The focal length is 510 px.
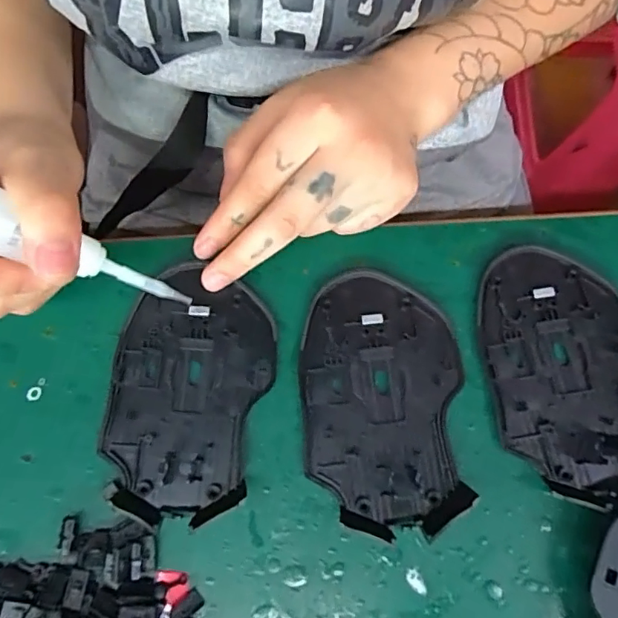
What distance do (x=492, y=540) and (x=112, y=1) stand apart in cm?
30.0

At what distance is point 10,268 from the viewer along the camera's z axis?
0.613ft

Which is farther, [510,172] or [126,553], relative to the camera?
[510,172]

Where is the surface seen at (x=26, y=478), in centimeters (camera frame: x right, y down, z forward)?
(-12.8, 7.7, 23.0)

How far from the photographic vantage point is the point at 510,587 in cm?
23.3

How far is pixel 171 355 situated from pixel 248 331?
3.8cm

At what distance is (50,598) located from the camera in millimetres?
210

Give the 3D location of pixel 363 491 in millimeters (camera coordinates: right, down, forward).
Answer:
(23, 80, 234)

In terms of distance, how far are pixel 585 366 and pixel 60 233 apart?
0.784 ft

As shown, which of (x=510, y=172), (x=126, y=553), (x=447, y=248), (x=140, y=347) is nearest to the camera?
(x=126, y=553)

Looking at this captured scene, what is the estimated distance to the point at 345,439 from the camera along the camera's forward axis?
23.8 centimetres

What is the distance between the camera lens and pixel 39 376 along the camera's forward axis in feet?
0.78

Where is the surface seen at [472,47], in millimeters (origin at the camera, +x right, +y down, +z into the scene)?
(90, -144, 280)

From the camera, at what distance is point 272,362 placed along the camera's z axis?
24.4 centimetres

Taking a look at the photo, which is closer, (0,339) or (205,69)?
(0,339)

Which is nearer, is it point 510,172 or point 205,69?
point 205,69

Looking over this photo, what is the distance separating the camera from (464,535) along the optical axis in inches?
9.28

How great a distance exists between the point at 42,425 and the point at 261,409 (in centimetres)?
10.2

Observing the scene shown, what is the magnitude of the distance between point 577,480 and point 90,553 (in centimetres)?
21.3

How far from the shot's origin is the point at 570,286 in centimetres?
26.3

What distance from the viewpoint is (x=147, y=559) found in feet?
0.72

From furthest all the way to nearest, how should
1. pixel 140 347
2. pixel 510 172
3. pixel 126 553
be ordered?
1. pixel 510 172
2. pixel 140 347
3. pixel 126 553

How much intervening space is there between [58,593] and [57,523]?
1.07 inches
